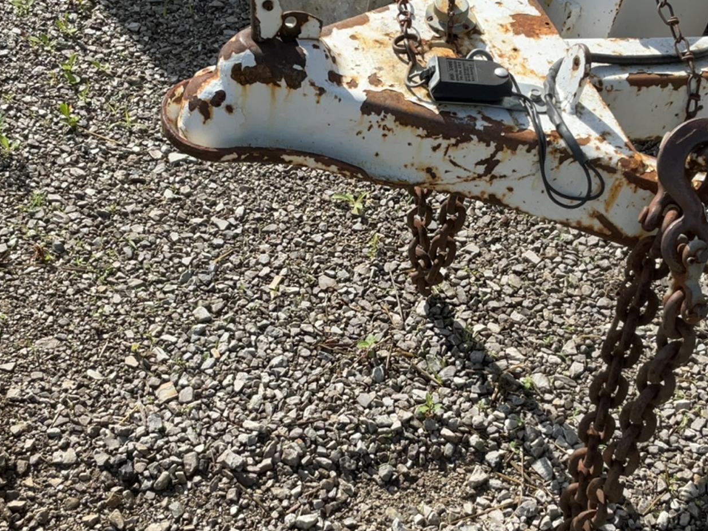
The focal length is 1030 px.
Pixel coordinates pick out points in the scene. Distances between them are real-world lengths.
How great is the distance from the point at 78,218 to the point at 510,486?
1.78 m

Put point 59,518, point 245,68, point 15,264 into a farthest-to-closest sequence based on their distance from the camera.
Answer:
point 15,264, point 59,518, point 245,68

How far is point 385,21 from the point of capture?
7.47ft

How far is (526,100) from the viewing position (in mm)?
2111

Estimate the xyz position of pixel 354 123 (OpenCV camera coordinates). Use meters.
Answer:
(0.00, -0.28, 2.05)

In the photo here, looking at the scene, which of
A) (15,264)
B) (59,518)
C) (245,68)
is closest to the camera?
(245,68)

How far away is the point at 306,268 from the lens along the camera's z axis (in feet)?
11.4

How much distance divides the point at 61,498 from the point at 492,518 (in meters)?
1.20

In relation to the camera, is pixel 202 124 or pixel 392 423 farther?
pixel 392 423

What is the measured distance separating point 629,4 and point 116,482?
6.25ft

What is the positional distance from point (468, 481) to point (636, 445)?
0.79 metres

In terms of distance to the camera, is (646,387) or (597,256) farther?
(597,256)

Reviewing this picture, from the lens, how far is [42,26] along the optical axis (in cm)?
436

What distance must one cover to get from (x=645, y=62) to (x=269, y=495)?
1.54 metres

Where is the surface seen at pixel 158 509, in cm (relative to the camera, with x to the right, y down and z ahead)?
(-54, 68, 287)

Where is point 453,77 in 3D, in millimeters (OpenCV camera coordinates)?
(197, -373, 2050)

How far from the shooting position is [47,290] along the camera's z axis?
11.2ft

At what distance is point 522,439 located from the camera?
3010mm

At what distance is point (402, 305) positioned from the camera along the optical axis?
338 centimetres

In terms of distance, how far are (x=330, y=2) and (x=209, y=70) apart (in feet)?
4.71

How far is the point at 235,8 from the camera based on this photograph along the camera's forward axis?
174 inches

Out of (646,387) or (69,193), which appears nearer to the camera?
(646,387)

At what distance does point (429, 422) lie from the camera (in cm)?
305
